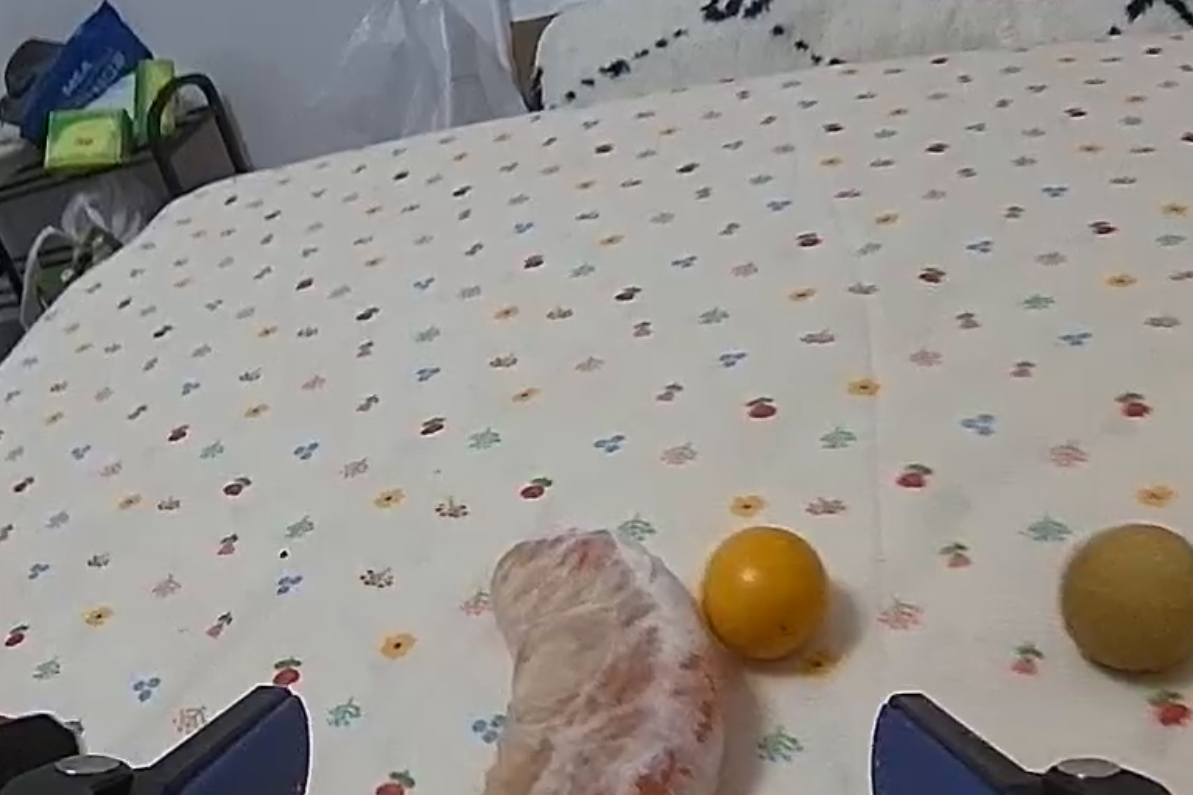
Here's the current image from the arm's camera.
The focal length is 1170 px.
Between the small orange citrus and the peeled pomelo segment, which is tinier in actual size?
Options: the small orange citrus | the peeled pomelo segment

the small orange citrus

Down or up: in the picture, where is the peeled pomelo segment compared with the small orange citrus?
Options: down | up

down

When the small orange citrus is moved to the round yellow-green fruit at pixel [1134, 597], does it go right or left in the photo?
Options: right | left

right

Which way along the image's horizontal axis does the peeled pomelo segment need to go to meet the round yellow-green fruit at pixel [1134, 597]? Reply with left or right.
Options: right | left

right

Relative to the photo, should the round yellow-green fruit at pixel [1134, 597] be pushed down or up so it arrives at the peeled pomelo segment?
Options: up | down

down

